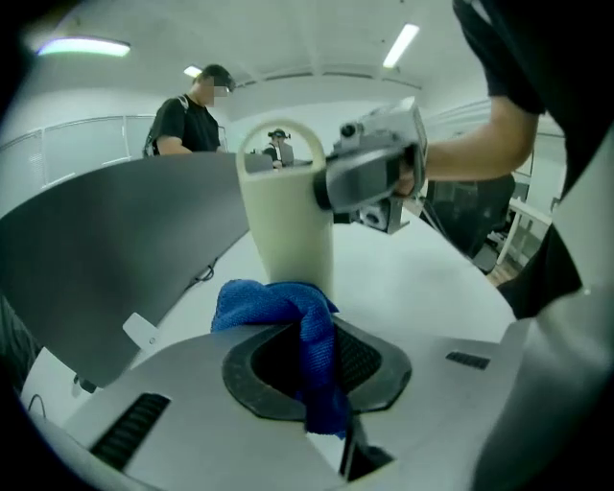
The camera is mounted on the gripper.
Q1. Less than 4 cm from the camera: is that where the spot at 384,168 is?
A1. No

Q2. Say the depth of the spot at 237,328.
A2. About 7.5 cm

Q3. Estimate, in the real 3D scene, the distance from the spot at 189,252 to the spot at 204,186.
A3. About 15.2 cm

